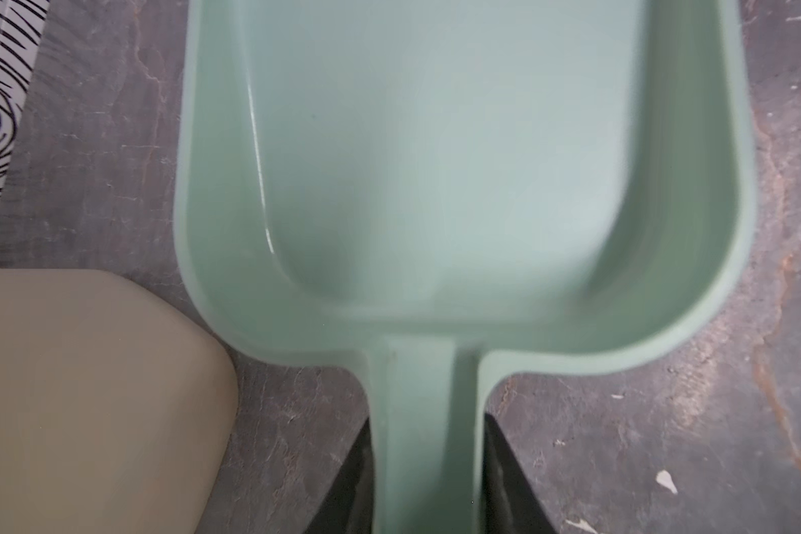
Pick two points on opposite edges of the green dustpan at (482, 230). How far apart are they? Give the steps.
Physical size ≈ 13.5 cm
Opposite edges: (175, 230), (751, 230)
Size in the image = 751 − 175 = 576 px
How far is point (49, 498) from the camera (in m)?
0.140
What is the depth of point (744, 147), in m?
0.071
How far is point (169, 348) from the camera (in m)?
0.207
